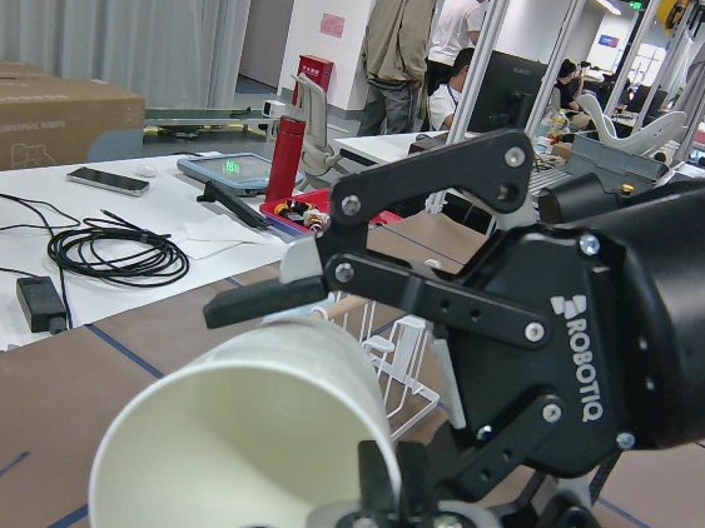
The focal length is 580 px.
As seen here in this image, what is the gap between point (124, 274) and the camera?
98.0 centimetres

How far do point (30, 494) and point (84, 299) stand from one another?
45.3 centimetres

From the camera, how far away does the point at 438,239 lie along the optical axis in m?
1.304

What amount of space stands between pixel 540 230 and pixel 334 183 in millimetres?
64

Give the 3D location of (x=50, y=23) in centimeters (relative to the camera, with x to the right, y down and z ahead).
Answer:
(-178.2, -142.4, 344.0)

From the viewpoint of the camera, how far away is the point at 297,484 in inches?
7.97

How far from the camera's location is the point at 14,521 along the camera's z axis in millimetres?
466

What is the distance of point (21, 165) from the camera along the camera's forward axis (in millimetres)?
2730

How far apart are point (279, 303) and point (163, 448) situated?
0.194 ft

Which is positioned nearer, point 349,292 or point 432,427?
point 349,292

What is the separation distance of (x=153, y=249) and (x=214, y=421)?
35.47 inches

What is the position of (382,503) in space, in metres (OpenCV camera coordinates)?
(0.006, 0.052, 0.124)

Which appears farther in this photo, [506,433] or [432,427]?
[432,427]

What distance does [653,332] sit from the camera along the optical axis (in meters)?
0.156

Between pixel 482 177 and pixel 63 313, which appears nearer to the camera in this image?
pixel 482 177

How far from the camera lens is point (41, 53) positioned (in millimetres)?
3468

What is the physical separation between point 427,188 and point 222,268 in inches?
38.21

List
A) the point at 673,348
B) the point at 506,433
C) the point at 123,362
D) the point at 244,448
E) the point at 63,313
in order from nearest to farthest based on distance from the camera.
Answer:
the point at 673,348
the point at 506,433
the point at 244,448
the point at 123,362
the point at 63,313

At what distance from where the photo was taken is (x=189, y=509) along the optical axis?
0.179 meters

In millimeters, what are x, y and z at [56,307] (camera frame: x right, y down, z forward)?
(-414, 61, 815)

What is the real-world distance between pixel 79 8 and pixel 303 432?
159.46 inches

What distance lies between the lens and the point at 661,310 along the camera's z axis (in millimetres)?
154

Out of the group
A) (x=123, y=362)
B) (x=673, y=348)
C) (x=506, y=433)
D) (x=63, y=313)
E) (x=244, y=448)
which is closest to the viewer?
(x=673, y=348)
